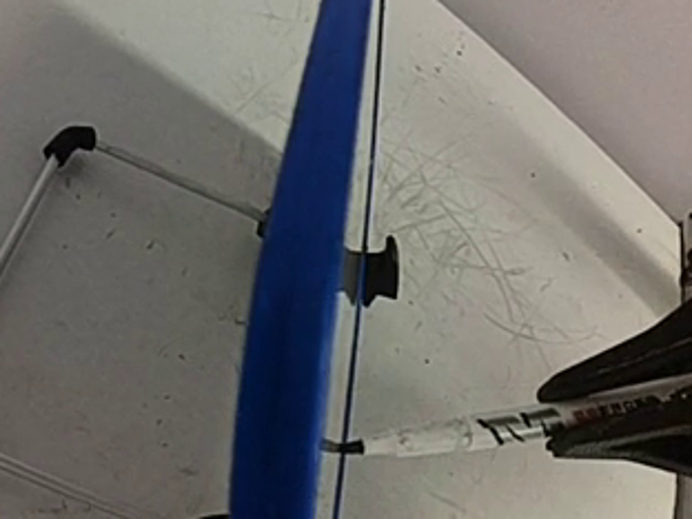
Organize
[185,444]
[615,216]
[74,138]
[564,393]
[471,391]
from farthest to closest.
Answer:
[615,216] > [471,391] > [74,138] > [185,444] > [564,393]

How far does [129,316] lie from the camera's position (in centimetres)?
29.2

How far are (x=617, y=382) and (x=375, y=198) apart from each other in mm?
246

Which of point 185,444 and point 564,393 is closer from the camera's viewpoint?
point 564,393

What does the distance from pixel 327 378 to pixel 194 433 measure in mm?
235

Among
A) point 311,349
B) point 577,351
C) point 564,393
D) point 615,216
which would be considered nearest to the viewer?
point 311,349

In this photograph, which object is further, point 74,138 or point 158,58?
point 158,58

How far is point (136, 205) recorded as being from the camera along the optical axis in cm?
32.7

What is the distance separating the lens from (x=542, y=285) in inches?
19.10

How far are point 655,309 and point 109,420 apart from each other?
45.6 centimetres

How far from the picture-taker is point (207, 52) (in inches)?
16.98

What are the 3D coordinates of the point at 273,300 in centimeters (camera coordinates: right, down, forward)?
(-0.5, 0.3, 5.6)

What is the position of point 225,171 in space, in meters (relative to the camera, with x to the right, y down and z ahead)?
(-0.061, -0.044, 0.374)

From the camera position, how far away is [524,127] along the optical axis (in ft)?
2.056

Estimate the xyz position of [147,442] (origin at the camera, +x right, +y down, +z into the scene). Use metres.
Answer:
(-0.071, 0.067, 0.263)

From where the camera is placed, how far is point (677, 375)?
0.214 metres

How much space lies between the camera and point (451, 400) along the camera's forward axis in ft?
1.213

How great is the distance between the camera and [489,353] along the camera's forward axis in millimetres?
410

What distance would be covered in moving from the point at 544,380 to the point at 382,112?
206 mm

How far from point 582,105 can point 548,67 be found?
0.051m

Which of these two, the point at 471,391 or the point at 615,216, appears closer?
the point at 471,391

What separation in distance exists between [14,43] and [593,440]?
31.7 centimetres

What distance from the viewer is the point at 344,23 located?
79mm
